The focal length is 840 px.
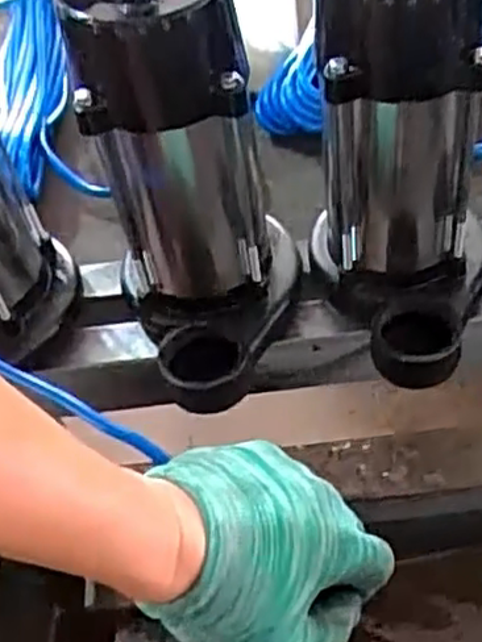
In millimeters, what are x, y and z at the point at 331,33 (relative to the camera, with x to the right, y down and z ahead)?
(48, -151, 447)

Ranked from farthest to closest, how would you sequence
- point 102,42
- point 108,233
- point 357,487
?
point 108,233
point 357,487
point 102,42

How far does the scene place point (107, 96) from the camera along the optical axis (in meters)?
0.450

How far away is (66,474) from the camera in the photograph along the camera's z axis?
0.348 meters

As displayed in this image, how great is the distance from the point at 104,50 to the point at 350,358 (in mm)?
269

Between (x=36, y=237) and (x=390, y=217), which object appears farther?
(x=36, y=237)

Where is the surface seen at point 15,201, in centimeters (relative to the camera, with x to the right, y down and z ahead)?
(-14.6, -7.7, 57.3)

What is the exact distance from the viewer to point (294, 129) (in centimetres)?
71.3

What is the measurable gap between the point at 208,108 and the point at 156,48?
0.130ft

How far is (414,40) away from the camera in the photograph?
0.423 m

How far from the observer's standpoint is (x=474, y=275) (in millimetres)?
558

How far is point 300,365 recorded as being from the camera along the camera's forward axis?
59.7 cm

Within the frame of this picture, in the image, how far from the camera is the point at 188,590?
38.7 cm

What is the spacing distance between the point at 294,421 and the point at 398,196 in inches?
7.64

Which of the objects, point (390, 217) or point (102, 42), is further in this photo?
point (390, 217)

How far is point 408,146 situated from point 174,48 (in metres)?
0.144

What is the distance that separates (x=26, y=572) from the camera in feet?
1.991

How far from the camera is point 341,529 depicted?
16.15 inches

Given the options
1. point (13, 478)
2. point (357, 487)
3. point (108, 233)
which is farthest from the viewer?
point (108, 233)

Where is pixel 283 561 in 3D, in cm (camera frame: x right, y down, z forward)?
(2.1, 11.5, 39.7)

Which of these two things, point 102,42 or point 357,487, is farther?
point 357,487

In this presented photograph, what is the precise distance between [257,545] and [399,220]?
24.0 centimetres

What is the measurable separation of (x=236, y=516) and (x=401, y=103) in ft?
0.756
